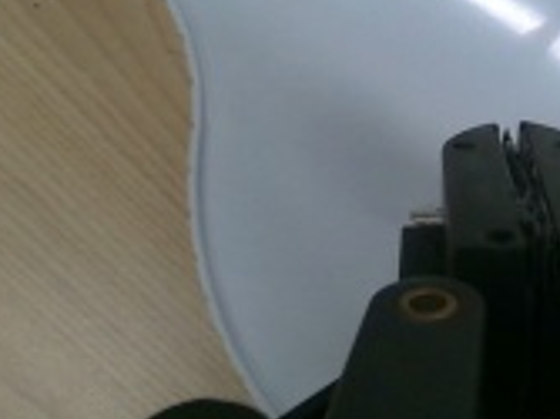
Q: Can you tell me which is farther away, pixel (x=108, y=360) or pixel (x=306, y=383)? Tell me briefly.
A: Pixel (x=108, y=360) lies farther out.
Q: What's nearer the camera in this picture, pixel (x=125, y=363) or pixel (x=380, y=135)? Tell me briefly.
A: Pixel (x=380, y=135) is nearer.
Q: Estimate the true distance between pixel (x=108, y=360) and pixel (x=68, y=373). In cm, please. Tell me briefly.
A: It's about 1.2 cm.
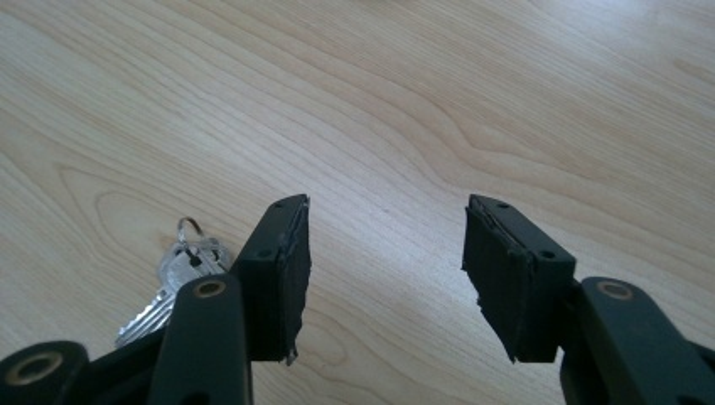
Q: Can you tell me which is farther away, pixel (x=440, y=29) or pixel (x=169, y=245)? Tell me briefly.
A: Pixel (x=440, y=29) lies farther out.
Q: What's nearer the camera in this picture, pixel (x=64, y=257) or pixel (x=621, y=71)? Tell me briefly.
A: Pixel (x=64, y=257) is nearer.
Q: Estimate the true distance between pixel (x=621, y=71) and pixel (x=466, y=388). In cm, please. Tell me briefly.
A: It's about 18.7 cm.
